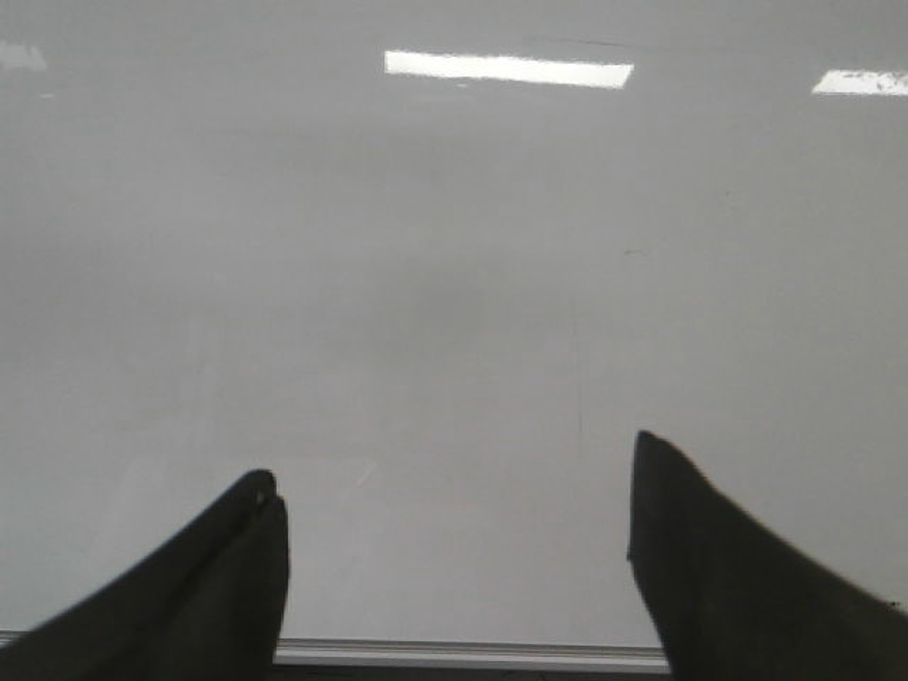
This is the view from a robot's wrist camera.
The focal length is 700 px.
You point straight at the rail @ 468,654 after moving 1 cm to the right and 26 cm down.
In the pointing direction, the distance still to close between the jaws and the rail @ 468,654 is 23 cm.
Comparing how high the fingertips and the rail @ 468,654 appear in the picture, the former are higher.
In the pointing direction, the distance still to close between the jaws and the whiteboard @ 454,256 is 25 cm.
